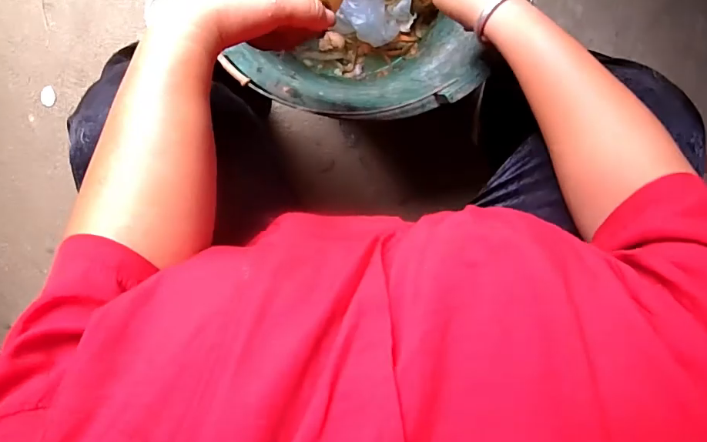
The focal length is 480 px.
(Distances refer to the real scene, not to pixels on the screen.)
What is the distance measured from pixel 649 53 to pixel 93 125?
36.99 inches

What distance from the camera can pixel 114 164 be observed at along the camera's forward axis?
251 millimetres

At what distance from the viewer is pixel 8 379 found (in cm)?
16.4

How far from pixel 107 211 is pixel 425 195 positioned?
65.2 centimetres

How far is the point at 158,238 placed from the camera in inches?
9.85

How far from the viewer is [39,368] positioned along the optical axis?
0.169 m

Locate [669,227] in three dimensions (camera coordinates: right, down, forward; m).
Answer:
(0.194, 0.007, 0.245)

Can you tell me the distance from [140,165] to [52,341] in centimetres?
11.2

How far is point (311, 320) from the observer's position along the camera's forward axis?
0.197m

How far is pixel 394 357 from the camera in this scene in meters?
0.185

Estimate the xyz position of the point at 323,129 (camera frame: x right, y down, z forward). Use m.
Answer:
(-0.048, -0.150, 0.767)

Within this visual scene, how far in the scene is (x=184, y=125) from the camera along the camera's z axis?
266 millimetres

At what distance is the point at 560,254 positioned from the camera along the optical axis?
0.733ft

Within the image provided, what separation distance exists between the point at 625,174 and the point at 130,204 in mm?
304

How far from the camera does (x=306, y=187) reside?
2.608ft

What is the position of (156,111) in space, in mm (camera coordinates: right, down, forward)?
(-115, -63, 255)
